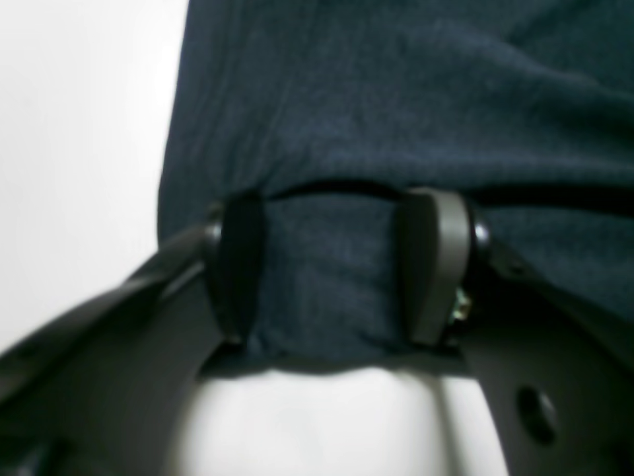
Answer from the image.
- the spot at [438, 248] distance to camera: 0.08 m
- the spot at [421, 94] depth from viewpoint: 0.11 m
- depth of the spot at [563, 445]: 0.06 m
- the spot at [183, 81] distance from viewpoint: 0.12 m
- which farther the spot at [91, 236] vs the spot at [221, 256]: the spot at [91, 236]
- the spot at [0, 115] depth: 0.13 m
